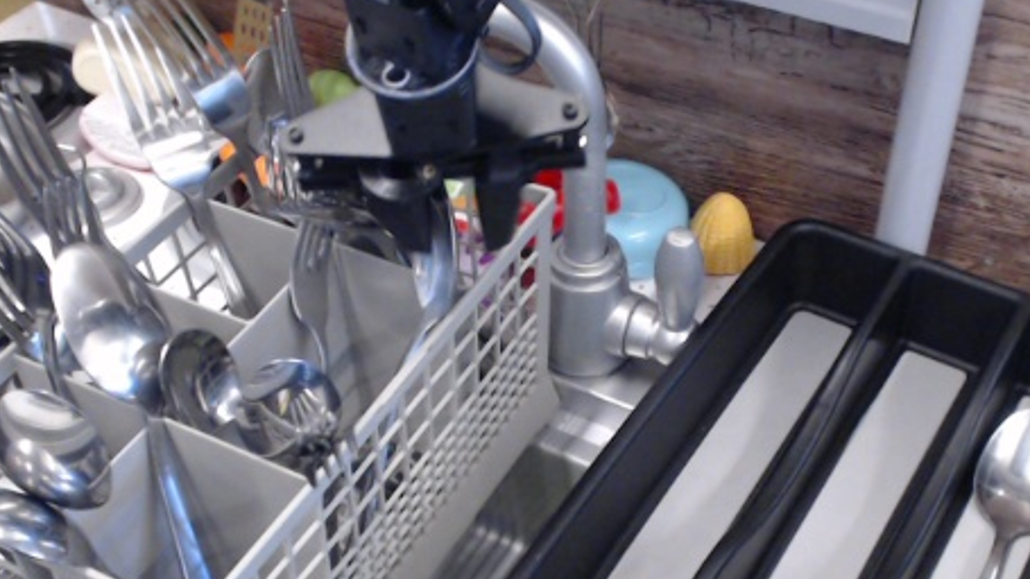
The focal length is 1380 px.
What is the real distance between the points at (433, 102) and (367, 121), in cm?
3.8
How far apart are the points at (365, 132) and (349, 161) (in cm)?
1.4
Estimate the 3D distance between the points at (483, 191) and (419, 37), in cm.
8.6
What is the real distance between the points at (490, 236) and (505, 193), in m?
0.031
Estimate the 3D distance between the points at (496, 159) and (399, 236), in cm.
5.1
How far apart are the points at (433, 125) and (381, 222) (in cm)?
5.7
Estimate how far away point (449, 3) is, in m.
0.377
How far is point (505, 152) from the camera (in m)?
0.467
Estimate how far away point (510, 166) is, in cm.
46.7
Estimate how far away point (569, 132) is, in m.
0.464
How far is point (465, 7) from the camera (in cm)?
38.8
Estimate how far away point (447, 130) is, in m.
0.442
